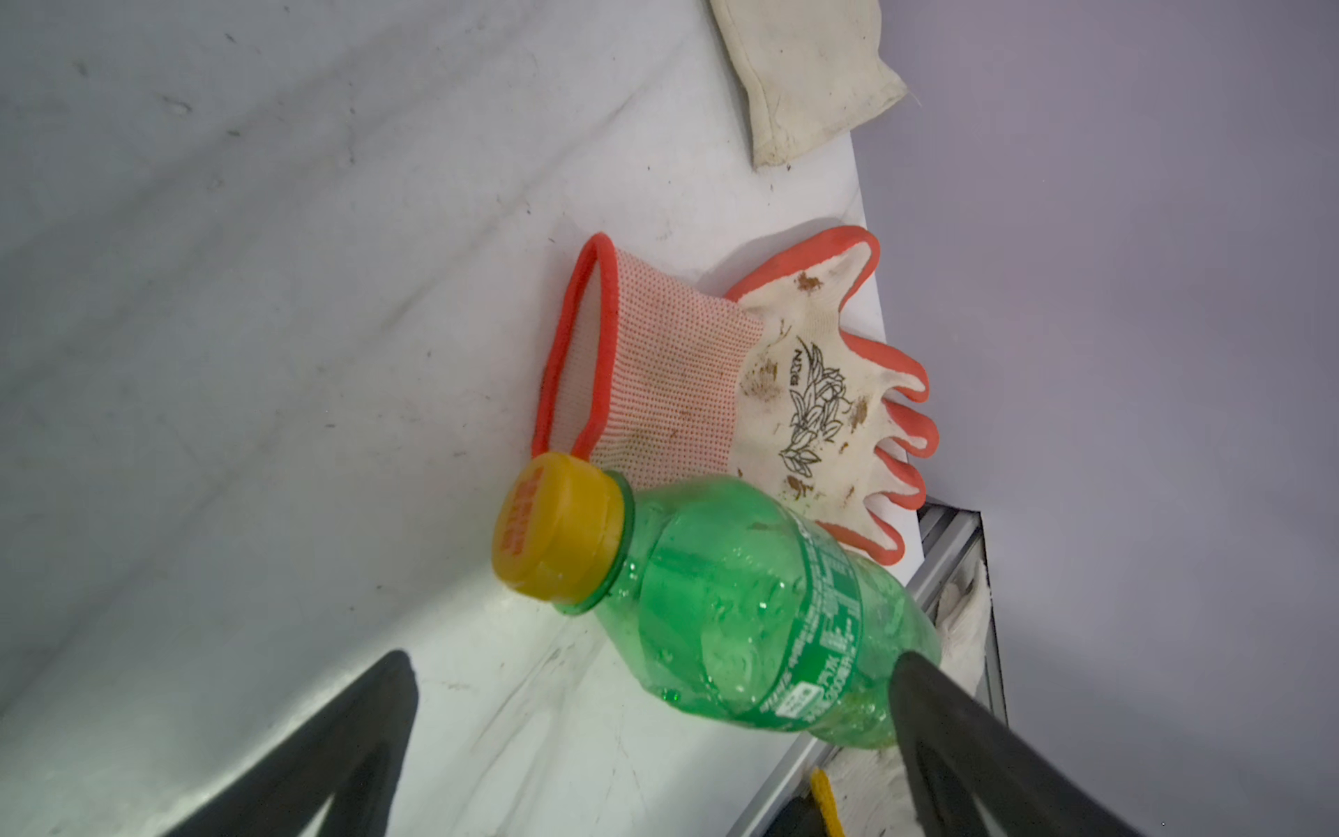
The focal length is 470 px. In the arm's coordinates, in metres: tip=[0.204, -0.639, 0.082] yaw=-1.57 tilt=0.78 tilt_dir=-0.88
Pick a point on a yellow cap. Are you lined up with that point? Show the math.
Yellow cap: at (560, 521)
Spot straight below the gripper: (535, 596)
Error right in the image: about -0.014 m, ignoring height (the point only appears right of the landing spot because of the viewpoint)
Error up in the image: about 0.029 m
Image right, in the arm's axes = (cos(yaw), sin(yaw)) = (cos(-1.57), sin(-1.57)) = (0.001, -1.000)
Image up, in the arm's axes = (-sin(yaw), cos(yaw)) = (1.000, 0.001)
Move = error right * image right + error up * image up = -0.014 * (0.001, -1.000) + 0.029 * (1.000, 0.001) = (0.029, 0.014) m
Goal = tip + move = (0.204, -0.639) + (0.029, 0.014) = (0.233, -0.625) m
Length of the move = sqrt(0.029^2 + 0.014^2) = 0.032 m
Lined up (within 0.02 m)? 0.032 >= 0.02, so no
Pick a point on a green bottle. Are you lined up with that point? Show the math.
Green bottle: at (760, 626)
Spot straight below the gripper: (535, 596)
Error right in the image: about 0.030 m
Error up in the image: about 0.003 m
Image right, in the arm's axes = (cos(yaw), sin(yaw)) = (cos(-1.57), sin(-1.57)) = (0.001, -1.000)
Image up, in the arm's axes = (-sin(yaw), cos(yaw)) = (1.000, 0.001)
Move = error right * image right + error up * image up = 0.030 * (0.001, -1.000) + 0.003 * (1.000, 0.001) = (0.003, -0.030) m
Goal = tip + move = (0.204, -0.639) + (0.003, -0.030) = (0.207, -0.669) m
Length of the move = sqrt(0.003^2 + (-0.030)^2) = 0.030 m
Lined up (within 0.02 m)? 0.030 >= 0.02, so no
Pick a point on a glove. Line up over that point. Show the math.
Glove: at (690, 385)
Spot straight below the gripper: (535, 596)
Error right in the image: about 0.045 m
Error up in the image: about 0.058 m
Image right, in the arm's axes = (cos(yaw), sin(yaw)) = (cos(-1.57), sin(-1.57)) = (0.001, -1.000)
Image up, in the arm's axes = (-sin(yaw), cos(yaw)) = (1.000, 0.001)
Move = error right * image right + error up * image up = 0.045 * (0.001, -1.000) + 0.058 * (1.000, 0.001) = (0.058, -0.045) m
Goal = tip + move = (0.204, -0.639) + (0.058, -0.045) = (0.262, -0.684) m
Length of the move = sqrt(0.058^2 + (-0.045)^2) = 0.073 m
Lined up before moving (within 0.02 m)? 0.073 >= 0.02, so no
